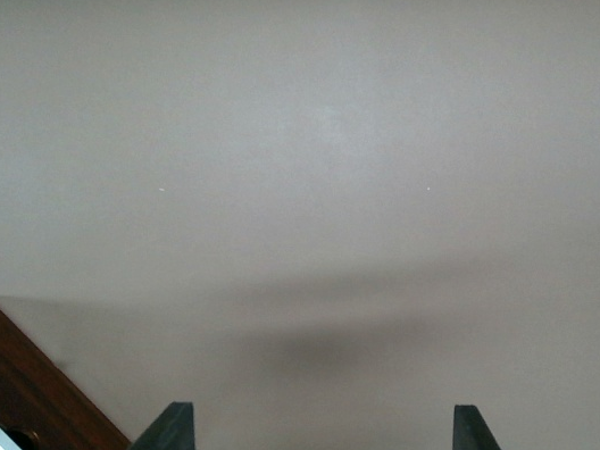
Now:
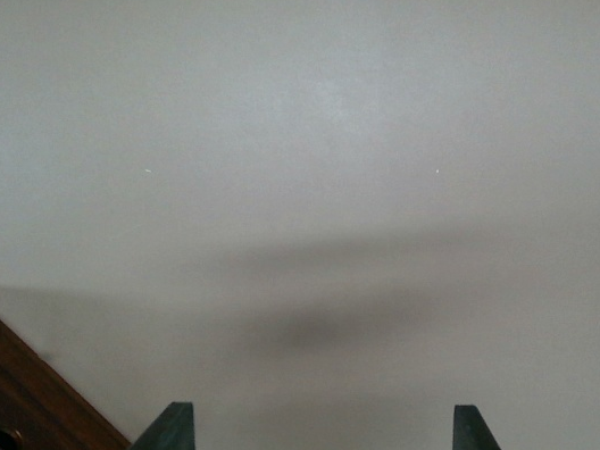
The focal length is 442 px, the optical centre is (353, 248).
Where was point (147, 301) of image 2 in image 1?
[157, 311]
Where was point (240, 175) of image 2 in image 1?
[246, 193]
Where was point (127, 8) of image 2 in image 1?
[147, 44]
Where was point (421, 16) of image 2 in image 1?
[410, 49]
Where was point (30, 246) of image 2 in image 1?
[50, 259]
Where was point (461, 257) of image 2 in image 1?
[453, 268]
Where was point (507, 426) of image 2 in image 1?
[501, 433]
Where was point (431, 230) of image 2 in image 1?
[423, 243]
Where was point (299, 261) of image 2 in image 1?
[300, 273]
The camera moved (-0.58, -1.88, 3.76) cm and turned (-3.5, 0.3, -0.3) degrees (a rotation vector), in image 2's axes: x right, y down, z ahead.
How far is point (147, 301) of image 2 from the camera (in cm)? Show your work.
In image 1: (157, 311)
Lens distortion: small
Without the rotation = (157, 311) rotated by (3.5, -0.3, 0.3) degrees = (155, 283)
Disparity in y = 283 - 301 = -18 px
Pixels from centre = 283 - 248 = 35 px
Depth = (focal length × move down - pixels from centre × move ahead) / disparity = (442 × (-1.88) - 35 × 3.76) / (-18) = (-830.96 - 131.6) / (-18) = -962.56 / (-18) = 53.5 cm
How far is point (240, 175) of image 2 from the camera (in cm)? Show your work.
In image 1: (246, 193)
Lens distortion: small
Without the rotation = (246, 193) rotated by (3.5, -0.3, 0.3) degrees = (243, 165)
Disparity in y = 165 - 175 = -10 px
Pixels from centre = 165 - 248 = -83 px
Depth = (focal length × move down - pixels from centre × move ahead) / disparity = (442 × (-1.88) - (-83) × 3.76) / (-10) = (-830.96 - (-312.08)) / (-10) = -518.88 / (-10) = 51.9 cm
